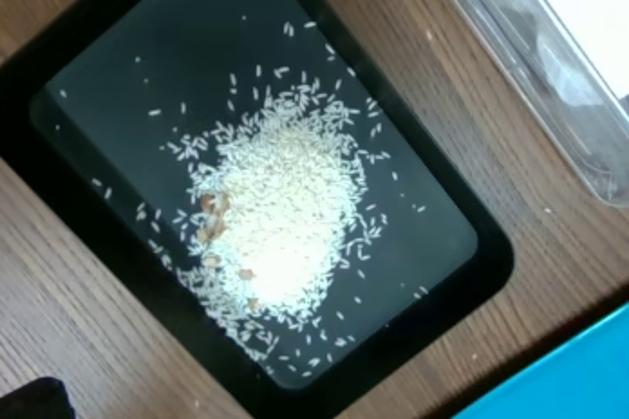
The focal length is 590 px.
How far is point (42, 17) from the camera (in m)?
0.34
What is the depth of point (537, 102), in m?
0.36
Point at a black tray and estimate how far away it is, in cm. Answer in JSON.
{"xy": [143, 55], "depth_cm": 34.4}
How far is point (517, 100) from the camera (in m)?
0.37
